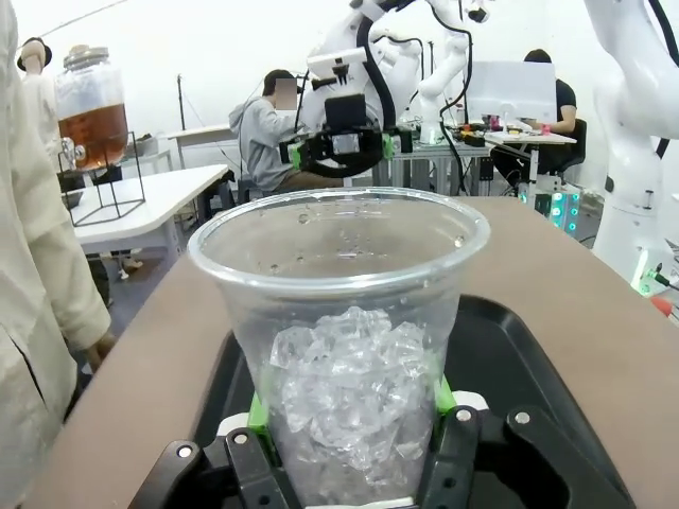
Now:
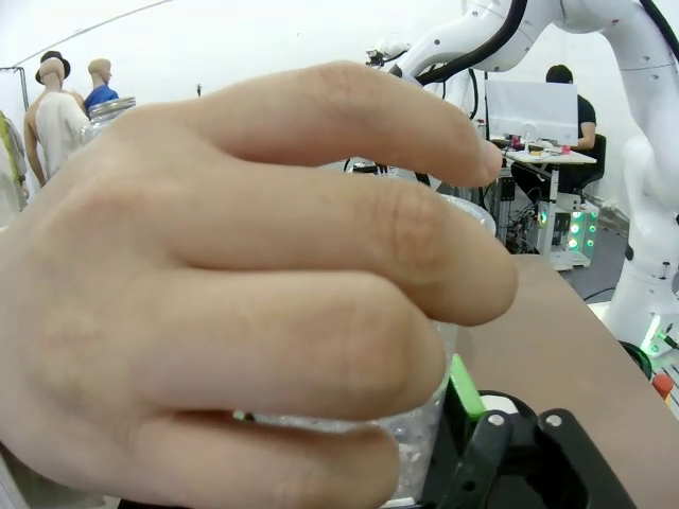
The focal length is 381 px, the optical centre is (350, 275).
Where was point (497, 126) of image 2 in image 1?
[474, 107]
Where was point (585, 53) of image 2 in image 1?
[564, 41]
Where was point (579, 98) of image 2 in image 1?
[559, 81]
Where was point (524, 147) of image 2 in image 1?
[503, 128]
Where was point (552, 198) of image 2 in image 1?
[532, 179]
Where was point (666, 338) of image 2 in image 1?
[657, 277]
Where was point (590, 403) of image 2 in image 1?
[581, 311]
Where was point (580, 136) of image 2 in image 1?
[560, 118]
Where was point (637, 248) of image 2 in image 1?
[617, 178]
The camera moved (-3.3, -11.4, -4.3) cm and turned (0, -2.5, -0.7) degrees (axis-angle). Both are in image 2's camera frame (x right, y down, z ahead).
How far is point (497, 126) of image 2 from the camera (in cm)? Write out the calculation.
Match in image 1: (474, 107)
Lens distortion: too large to triangulate
Depth ≈ 229.8 cm
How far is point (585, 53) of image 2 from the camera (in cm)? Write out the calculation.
Match in image 1: (564, 41)
Lens distortion: too large to triangulate
Depth ≈ 307.7 cm
